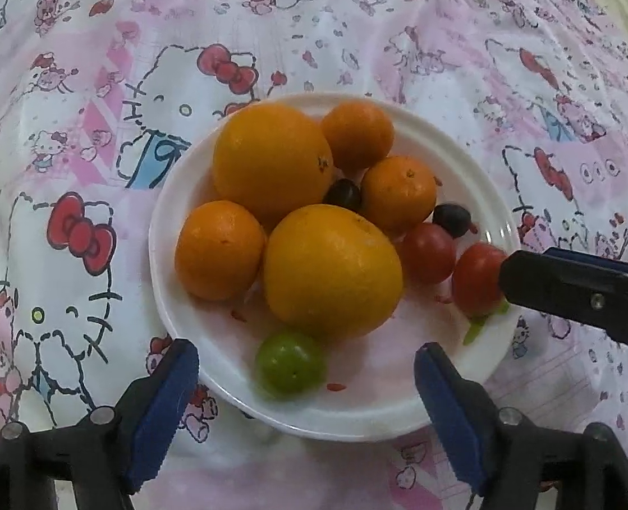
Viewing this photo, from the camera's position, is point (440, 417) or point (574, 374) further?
point (574, 374)

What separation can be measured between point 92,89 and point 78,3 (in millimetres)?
144

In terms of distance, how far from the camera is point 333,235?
0.133 m

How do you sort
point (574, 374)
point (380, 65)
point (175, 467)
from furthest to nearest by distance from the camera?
point (380, 65) → point (574, 374) → point (175, 467)

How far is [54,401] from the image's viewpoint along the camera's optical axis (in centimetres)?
11.9

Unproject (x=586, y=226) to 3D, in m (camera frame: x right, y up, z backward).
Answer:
(0.216, 0.023, -0.211)

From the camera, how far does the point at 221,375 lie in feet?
0.429

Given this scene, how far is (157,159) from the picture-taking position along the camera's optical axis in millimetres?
185

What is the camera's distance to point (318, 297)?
0.129 meters

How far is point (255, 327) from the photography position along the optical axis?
0.530 feet

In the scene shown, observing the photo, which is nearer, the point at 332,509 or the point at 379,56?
the point at 332,509

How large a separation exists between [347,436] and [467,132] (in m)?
0.216

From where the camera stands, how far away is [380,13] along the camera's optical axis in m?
0.281

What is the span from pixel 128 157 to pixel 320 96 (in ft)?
0.409

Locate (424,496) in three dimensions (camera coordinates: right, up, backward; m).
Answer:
(0.058, -0.125, -0.141)

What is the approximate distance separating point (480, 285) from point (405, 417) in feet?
0.239

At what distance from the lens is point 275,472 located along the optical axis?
13.8cm

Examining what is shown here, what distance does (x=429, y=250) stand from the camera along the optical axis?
171 millimetres

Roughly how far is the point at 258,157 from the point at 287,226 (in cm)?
3.5

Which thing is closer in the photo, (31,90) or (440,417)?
(440,417)

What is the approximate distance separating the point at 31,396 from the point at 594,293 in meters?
0.234

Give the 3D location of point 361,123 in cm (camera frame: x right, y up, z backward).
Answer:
(2.6, 7.2, -18.0)

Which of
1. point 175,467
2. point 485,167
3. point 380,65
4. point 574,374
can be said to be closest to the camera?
point 175,467
